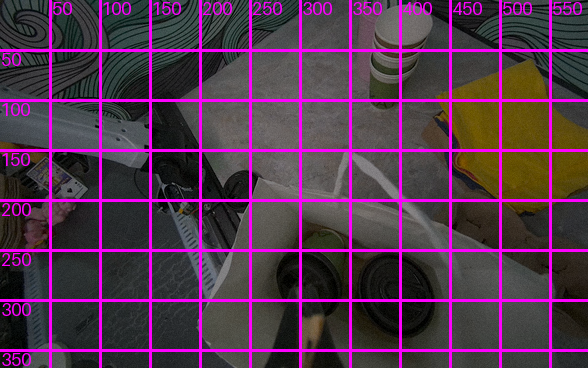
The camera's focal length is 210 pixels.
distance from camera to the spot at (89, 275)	46.1 cm
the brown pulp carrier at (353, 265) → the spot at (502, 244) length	23.2 cm
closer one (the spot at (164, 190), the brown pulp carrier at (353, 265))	the brown pulp carrier at (353, 265)
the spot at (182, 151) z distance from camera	39.9 cm
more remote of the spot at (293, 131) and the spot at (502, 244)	the spot at (293, 131)
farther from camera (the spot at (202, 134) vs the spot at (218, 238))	the spot at (202, 134)
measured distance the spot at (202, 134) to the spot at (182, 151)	17.0 cm
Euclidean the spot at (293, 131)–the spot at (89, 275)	55.3 cm
